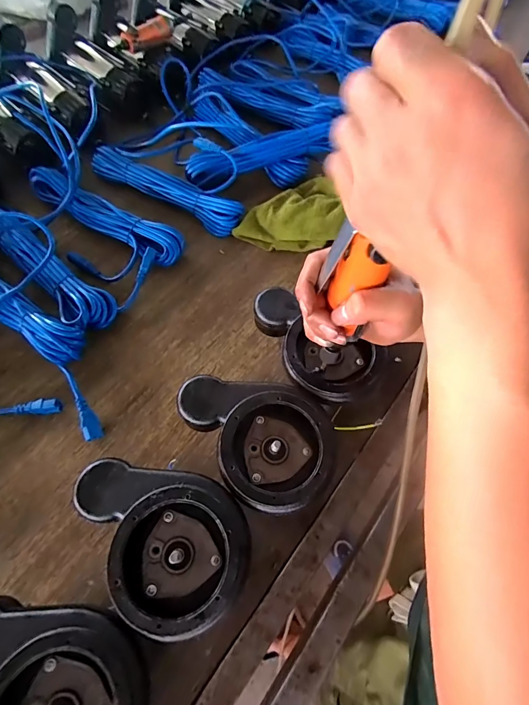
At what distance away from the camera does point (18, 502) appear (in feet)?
1.573

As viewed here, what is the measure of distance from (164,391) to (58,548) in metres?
0.239

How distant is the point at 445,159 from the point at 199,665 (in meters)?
0.540

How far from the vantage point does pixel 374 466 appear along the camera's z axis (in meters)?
0.527

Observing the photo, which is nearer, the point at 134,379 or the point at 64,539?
the point at 64,539

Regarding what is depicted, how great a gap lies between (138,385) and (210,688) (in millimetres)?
386

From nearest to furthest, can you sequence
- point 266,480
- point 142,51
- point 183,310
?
1. point 266,480
2. point 183,310
3. point 142,51

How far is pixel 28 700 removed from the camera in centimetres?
27.3

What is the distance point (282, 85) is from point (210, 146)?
1.094 feet

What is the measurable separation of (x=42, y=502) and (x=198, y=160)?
0.684m

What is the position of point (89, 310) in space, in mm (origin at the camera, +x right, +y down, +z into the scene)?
(-284, -68, 584)

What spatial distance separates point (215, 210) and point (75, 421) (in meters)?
0.451

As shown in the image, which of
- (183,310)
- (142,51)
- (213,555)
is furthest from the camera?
(142,51)

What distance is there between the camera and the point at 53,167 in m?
0.732

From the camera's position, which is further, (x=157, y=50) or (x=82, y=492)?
(x=157, y=50)

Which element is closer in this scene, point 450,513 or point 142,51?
point 450,513

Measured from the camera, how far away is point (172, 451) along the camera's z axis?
52.1 centimetres

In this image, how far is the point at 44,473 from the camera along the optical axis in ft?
1.636

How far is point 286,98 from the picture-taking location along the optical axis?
2.923ft

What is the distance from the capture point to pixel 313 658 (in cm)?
42.2

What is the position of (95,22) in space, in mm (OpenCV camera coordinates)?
(-424, -825, 900)

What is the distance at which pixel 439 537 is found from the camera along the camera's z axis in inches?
7.48

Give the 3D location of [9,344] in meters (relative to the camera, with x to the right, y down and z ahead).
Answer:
(-0.410, -0.012, 0.579)
